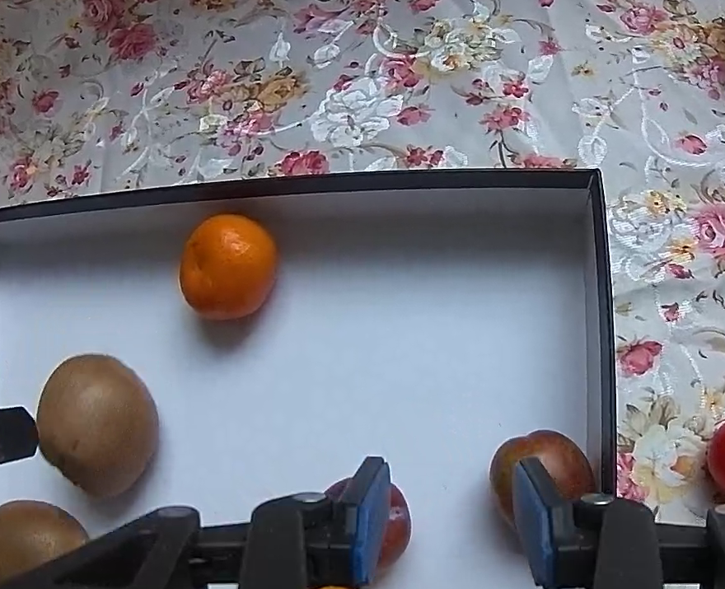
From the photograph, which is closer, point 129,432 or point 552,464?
point 552,464

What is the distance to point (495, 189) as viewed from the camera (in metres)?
0.218

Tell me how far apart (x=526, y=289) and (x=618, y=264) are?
0.131ft

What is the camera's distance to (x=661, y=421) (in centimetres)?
20.8

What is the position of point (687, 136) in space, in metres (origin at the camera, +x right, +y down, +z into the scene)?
(0.144, -0.074, 0.243)

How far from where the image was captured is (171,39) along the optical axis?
33.6 cm

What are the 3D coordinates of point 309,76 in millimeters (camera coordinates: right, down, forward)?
(-30, -112, 304)

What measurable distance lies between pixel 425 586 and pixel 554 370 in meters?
0.095

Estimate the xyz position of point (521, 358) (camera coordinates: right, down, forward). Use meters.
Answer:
(0.060, 0.024, 0.226)

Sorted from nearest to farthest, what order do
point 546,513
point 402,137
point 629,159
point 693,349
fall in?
1. point 546,513
2. point 693,349
3. point 629,159
4. point 402,137

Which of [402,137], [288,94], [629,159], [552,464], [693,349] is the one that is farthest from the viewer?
[288,94]

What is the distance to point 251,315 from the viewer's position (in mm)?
258

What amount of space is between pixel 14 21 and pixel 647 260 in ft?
1.222

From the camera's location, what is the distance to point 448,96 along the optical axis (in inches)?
10.92

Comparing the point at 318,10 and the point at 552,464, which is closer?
the point at 552,464

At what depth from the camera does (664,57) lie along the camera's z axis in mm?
258

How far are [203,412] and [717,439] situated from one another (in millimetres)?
203

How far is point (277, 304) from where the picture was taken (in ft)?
0.843

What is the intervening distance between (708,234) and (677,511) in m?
0.115

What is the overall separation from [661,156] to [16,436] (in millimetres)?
273

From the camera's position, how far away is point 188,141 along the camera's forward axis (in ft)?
1.008

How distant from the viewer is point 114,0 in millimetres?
318

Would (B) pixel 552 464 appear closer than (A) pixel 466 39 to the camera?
Yes
